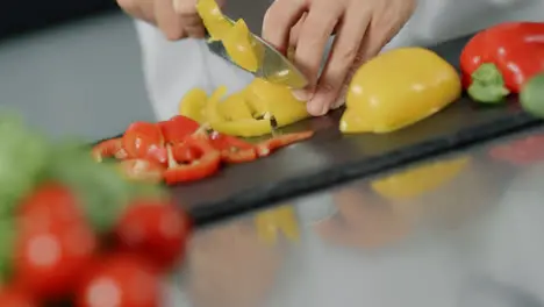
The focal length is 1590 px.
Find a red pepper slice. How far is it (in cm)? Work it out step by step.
Position in the image: (193, 165)
Edge pixels: (165, 180), (214, 148)
Apparent size = √((214 - 165)² + (180 - 148)²) = 59 px
True size ≈ 4.1 cm
Distance = focal length × true size / apparent size = 1590 × 4.1 / 59 = 110.5 cm
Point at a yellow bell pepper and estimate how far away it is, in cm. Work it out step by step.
Position in the image: (399, 91)
Edge pixels: (342, 116), (453, 68)
Apparent size = √((453 - 342)² + (116 - 68)²) = 121 px
True size ≈ 8.9 cm
Distance = focal length × true size / apparent size = 1590 × 8.9 / 121 = 117.0 cm
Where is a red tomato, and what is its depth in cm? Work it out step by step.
Position in the image: (52, 258)
Edge pixels: (18, 284), (91, 230)
Apparent size = √((91 - 18)² + (284 - 230)²) = 91 px
True size ≈ 4.3 cm
Distance = focal length × true size / apparent size = 1590 × 4.3 / 91 = 75.1 cm
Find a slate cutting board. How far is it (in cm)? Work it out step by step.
Position in the image: (346, 156)
Edge pixels: (183, 205), (514, 104)
Apparent size = √((514 - 183)² + (205 - 104)²) = 346 px
True size ≈ 23.9 cm
Distance = focal length × true size / apparent size = 1590 × 23.9 / 346 = 109.8 cm
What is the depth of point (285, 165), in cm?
110.1
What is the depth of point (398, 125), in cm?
113.9
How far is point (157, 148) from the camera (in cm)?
114.7
